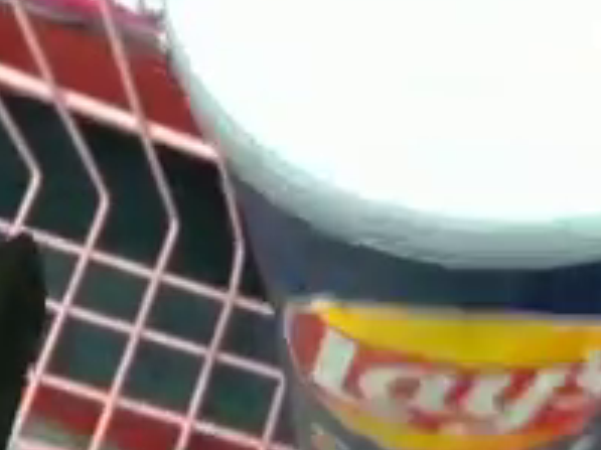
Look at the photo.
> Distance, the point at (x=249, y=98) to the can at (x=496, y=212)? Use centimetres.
approx. 3 cm
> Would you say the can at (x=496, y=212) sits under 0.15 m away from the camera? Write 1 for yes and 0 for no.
1
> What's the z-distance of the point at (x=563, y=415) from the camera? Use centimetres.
approx. 13 cm
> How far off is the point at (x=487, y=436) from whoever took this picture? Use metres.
approx. 0.13 m
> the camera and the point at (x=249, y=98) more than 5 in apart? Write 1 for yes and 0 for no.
0
